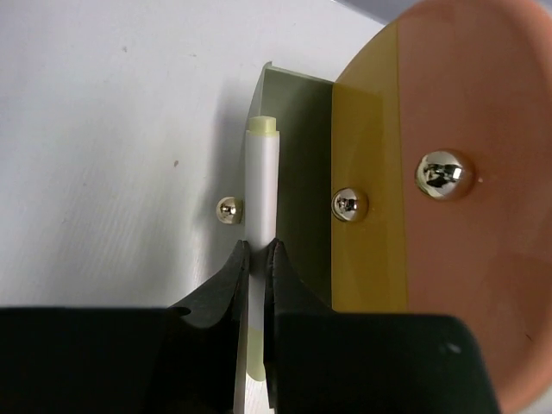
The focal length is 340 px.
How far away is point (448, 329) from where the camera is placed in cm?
3.3

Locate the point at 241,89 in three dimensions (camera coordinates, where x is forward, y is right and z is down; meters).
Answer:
(0.350, -0.037, -0.128)

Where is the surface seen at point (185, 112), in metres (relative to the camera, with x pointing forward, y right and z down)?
(0.328, -0.088, -0.097)

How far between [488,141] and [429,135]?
0.031 m

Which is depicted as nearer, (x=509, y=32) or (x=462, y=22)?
(x=509, y=32)

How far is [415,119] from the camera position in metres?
0.171

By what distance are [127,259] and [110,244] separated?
1.9 centimetres

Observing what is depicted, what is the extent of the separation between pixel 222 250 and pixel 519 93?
9.90 inches

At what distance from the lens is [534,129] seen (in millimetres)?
119

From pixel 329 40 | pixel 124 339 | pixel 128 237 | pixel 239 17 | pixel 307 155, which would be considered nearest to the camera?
pixel 124 339

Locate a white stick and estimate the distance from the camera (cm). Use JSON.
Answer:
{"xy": [260, 191], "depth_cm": 13.2}

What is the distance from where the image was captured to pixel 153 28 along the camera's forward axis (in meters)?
0.332

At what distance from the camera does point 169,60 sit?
1.089ft

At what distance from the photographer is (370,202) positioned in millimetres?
199

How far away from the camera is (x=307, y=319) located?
3.3 cm

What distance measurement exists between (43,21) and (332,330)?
391mm

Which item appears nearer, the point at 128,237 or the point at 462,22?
the point at 462,22

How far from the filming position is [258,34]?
36.8 cm
